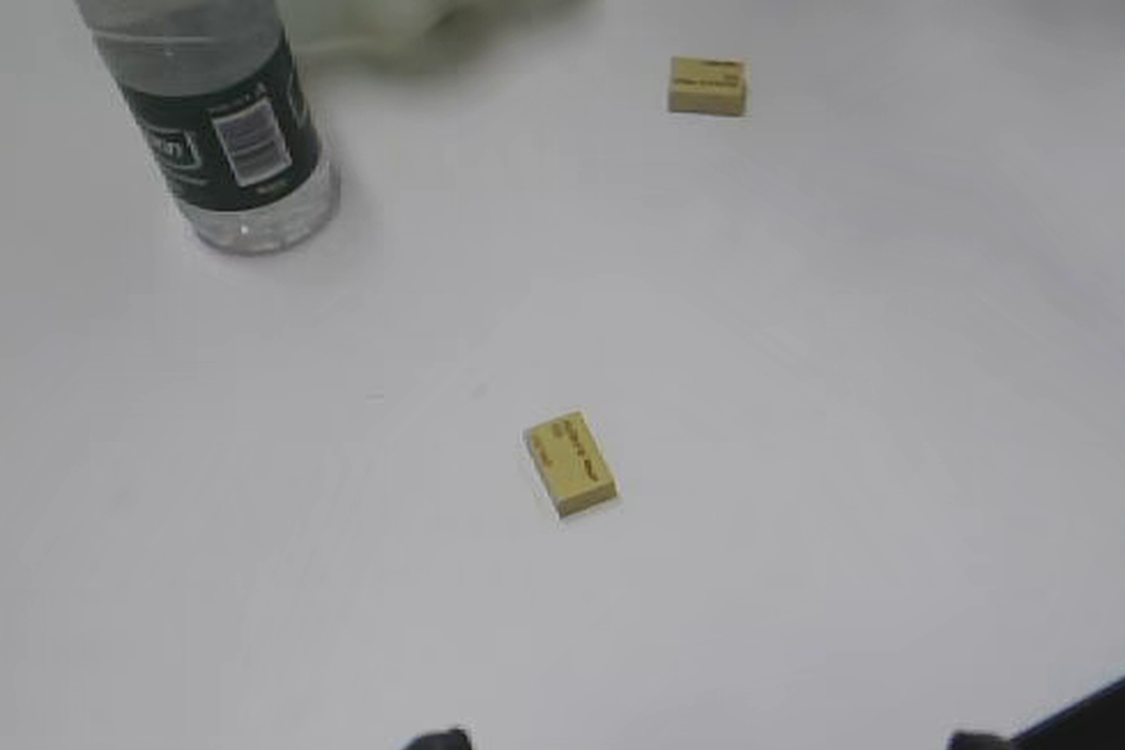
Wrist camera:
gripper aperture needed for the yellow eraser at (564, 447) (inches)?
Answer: 0.8in
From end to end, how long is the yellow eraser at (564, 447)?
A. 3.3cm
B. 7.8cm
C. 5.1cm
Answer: A. 3.3cm
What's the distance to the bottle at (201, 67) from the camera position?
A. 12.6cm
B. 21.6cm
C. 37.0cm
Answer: C. 37.0cm
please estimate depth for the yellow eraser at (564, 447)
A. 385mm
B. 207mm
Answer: A. 385mm
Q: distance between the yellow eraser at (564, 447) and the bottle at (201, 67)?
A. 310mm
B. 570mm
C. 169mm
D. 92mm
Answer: C. 169mm
